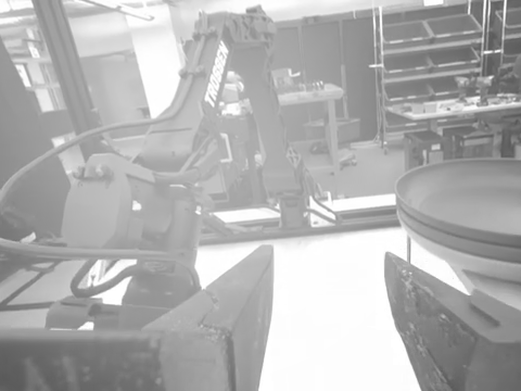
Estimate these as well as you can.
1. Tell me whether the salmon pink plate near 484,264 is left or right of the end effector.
Right.
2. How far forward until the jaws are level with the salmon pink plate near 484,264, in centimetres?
11.4 centimetres.
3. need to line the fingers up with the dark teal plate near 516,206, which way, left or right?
Right.
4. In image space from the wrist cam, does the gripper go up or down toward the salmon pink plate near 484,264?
Down.
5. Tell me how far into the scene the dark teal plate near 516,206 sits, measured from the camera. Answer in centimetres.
34.5 centimetres.
